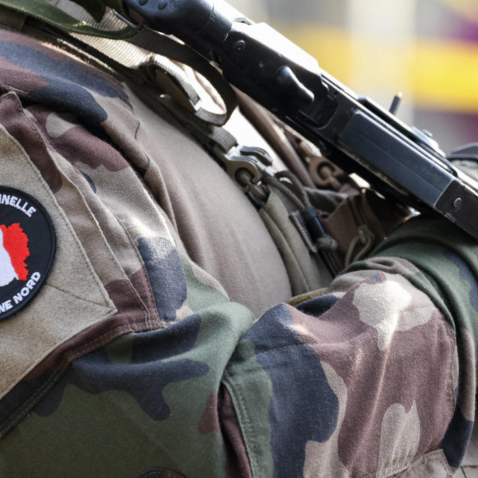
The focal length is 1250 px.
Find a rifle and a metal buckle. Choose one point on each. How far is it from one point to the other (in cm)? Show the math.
Rifle: pixel (302, 92), depth ≈ 75.1 cm
Metal buckle: pixel (248, 170), depth ≈ 82.8 cm
Gap across the image ≈ 5.8 cm
Depth gap = 82.8 − 75.1 = 7.7 cm
Total distance = √(gap across the image² + depth gap²) = √(5.8² + 7.7²) = 9.6 cm
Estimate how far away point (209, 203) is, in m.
0.771
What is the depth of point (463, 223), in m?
0.767
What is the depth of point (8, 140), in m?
0.648
